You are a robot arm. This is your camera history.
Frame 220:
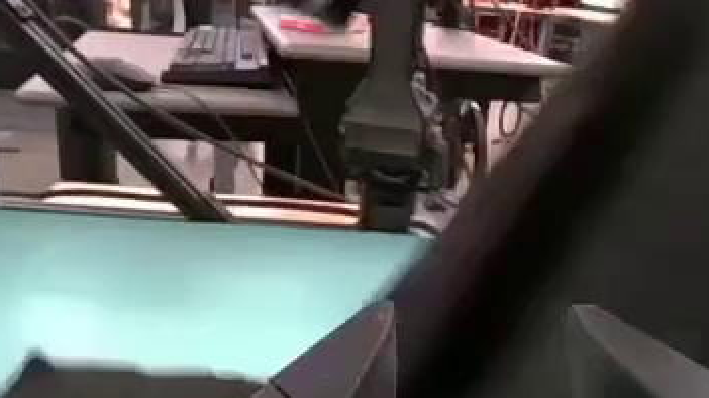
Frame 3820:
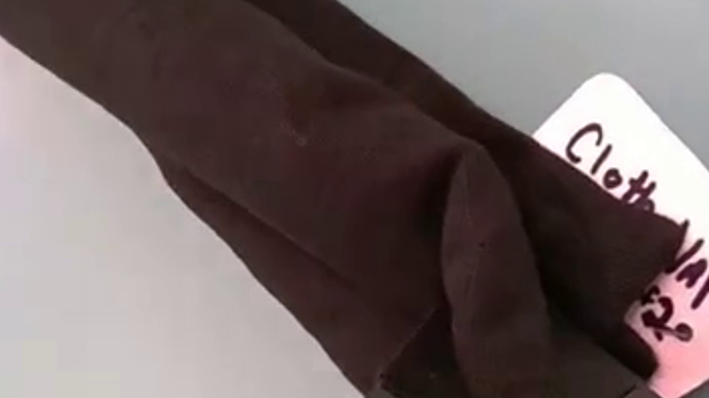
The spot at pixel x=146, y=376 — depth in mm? 186 mm
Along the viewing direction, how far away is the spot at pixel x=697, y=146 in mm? 104 mm
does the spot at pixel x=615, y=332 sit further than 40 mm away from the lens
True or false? true
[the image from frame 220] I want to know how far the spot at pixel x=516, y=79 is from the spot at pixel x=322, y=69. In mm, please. 329 mm
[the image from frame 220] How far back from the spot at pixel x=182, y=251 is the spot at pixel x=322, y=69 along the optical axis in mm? 277 mm
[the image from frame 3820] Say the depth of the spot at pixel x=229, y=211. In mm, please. 154 mm
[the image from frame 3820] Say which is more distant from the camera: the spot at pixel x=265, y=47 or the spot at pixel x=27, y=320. the spot at pixel x=27, y=320
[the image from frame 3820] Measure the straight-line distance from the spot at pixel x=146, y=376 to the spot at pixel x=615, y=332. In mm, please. 133 mm
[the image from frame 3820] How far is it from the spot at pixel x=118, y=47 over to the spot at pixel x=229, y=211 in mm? 48 mm
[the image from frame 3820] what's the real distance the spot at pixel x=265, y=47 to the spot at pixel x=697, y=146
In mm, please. 91 mm
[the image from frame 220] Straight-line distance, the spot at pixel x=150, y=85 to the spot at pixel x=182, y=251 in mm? 379 mm
